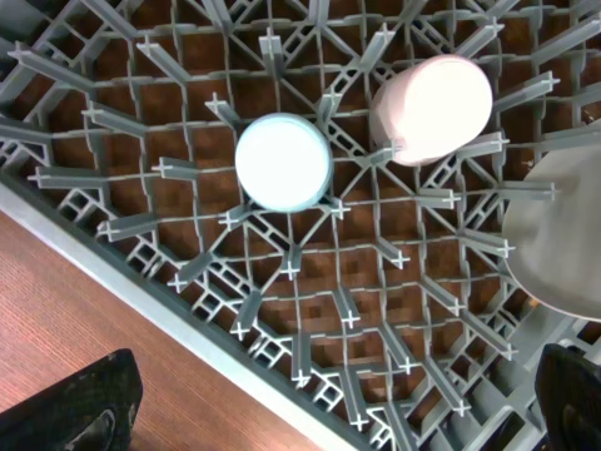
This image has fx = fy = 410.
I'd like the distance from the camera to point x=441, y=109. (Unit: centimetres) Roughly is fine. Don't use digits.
Twenty-five centimetres.
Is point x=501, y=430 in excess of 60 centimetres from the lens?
No.
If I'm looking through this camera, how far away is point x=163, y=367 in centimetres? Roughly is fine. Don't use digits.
Thirty-seven centimetres.
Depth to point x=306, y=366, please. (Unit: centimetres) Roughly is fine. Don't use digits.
Thirty-three centimetres.
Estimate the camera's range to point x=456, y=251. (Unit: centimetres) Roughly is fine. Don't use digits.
Thirty-six centimetres.
